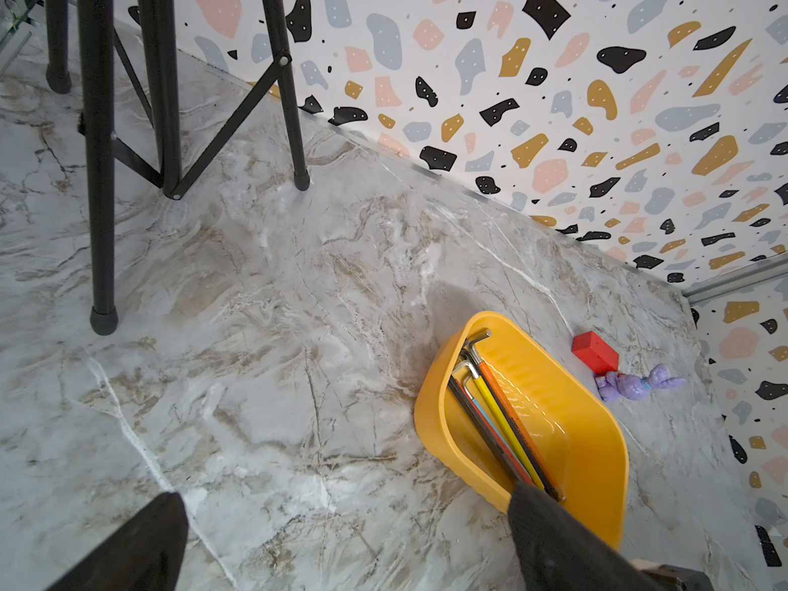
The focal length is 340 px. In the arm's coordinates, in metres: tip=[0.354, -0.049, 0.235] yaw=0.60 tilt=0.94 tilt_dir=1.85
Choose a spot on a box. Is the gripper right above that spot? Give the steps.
Box: pixel (567, 419)
Spot straight below the gripper: (243, 484)
Gap right in the image: about 0.374 m
Gap up in the image: about 0.062 m
Image right, in the arm's axes = (cos(yaw), sin(yaw)) = (cos(0.60), sin(0.60)) = (0.825, 0.565)
Image up, in the arm's axes = (-sin(yaw), cos(yaw)) = (-0.565, 0.825)
Move = gap right * image right + gap up * image up = 0.374 * (0.825, 0.565) + 0.062 * (-0.565, 0.825) = (0.274, 0.262) m
Target = tip + move = (0.354, -0.049) + (0.274, 0.262) = (0.628, 0.213) m
Length of the move = sqrt(0.274^2 + 0.262^2) = 0.379 m
Lined up (within 0.02 m)? 0.379 >= 0.02, so no
